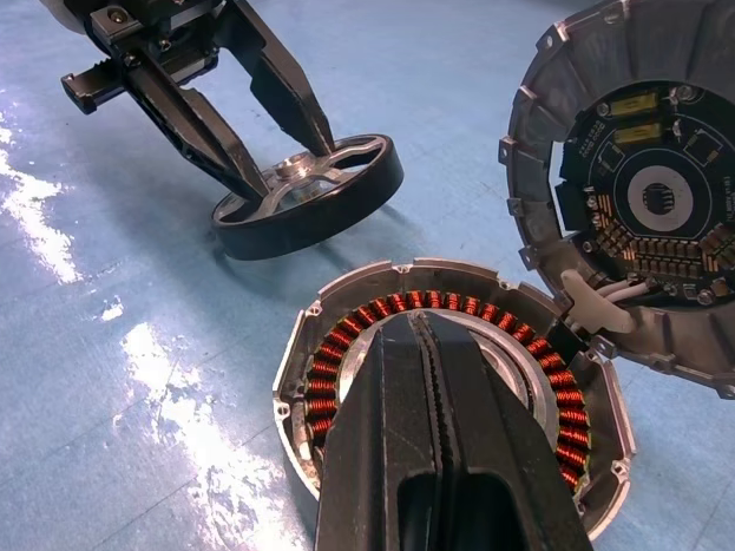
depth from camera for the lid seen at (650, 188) Maybe 0.113 meters.
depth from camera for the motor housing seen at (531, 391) Maybe 0.138 meters.
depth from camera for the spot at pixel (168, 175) Maybe 0.249 meters.
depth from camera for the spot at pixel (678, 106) Maybe 0.101 meters.
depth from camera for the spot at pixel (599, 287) Maybe 0.137 meters.
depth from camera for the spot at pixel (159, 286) Maybe 0.194 meters.
